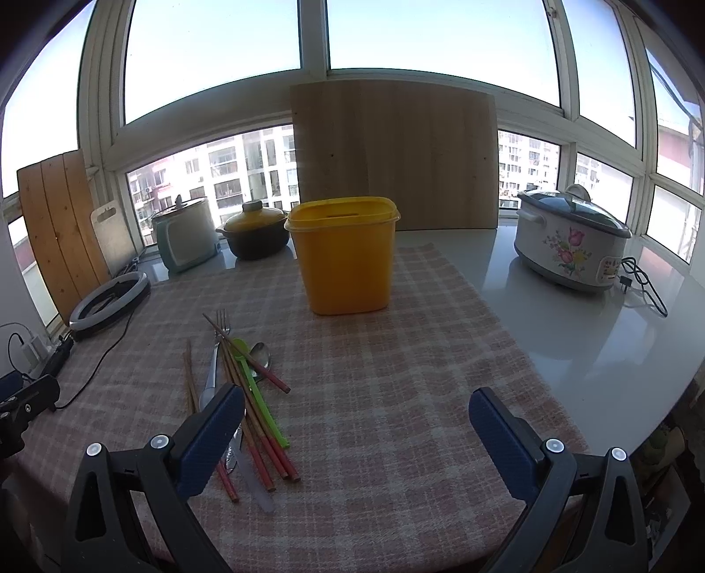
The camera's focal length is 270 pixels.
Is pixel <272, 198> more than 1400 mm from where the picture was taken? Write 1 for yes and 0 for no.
0

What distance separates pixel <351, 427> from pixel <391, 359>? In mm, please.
100

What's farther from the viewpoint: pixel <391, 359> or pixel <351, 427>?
pixel <391, 359>

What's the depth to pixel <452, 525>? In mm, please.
148

